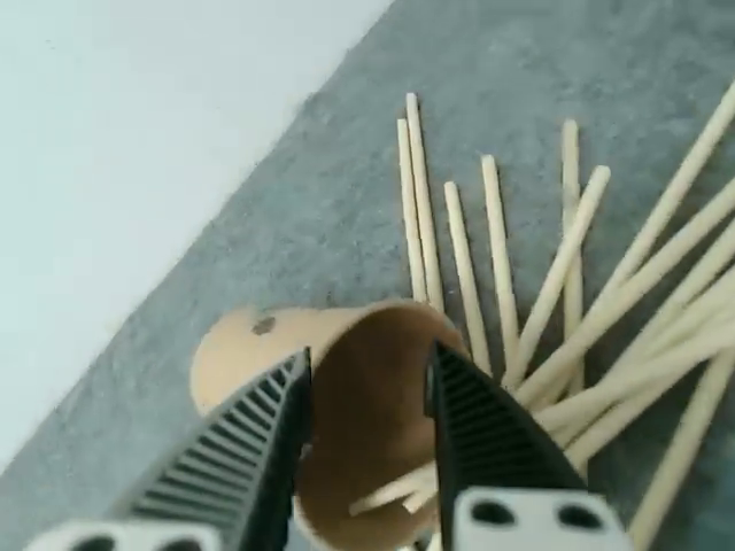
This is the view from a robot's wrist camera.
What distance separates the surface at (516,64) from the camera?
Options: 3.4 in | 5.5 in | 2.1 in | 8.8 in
8.8 in
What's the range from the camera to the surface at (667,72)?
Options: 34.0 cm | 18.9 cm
18.9 cm
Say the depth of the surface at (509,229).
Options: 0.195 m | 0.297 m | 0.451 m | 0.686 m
0.195 m
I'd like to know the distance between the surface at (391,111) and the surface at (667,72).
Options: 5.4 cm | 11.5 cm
11.5 cm
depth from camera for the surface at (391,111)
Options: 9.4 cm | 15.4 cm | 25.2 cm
25.2 cm
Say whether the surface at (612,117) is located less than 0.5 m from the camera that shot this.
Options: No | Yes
Yes
